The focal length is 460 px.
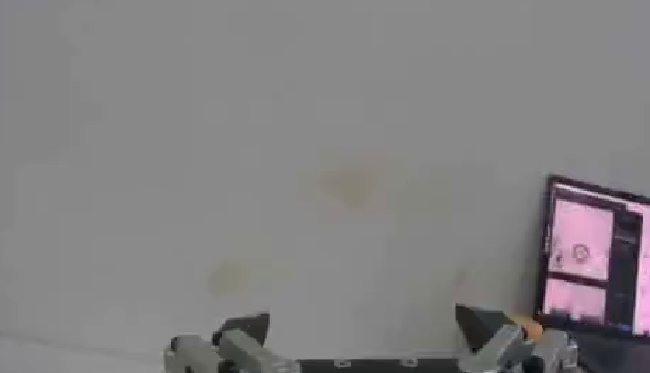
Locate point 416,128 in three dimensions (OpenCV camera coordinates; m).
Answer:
(0.143, -0.090, 0.717)

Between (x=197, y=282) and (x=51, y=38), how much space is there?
0.397 m

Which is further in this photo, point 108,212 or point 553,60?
point 553,60

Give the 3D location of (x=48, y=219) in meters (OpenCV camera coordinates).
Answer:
(-0.391, 0.047, 0.657)

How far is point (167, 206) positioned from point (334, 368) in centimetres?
58.9

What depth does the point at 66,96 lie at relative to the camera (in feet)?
2.159

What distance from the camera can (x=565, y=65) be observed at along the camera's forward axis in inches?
29.45

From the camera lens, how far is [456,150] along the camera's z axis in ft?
2.380

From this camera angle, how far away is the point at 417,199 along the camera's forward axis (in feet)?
2.357

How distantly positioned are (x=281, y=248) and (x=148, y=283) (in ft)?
0.657

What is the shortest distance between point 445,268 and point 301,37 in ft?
1.387

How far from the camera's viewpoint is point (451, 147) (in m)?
0.724

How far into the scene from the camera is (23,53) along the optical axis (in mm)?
652

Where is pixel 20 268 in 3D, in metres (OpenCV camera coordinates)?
(-0.430, 0.116, 0.653)

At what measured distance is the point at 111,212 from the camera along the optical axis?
0.666 metres

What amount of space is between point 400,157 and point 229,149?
26.0 centimetres

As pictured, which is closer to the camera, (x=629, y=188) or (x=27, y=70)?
(x=27, y=70)

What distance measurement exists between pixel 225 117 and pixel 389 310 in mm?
389

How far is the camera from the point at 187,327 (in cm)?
67.9

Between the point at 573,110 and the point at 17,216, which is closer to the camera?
the point at 17,216

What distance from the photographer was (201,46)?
677 mm
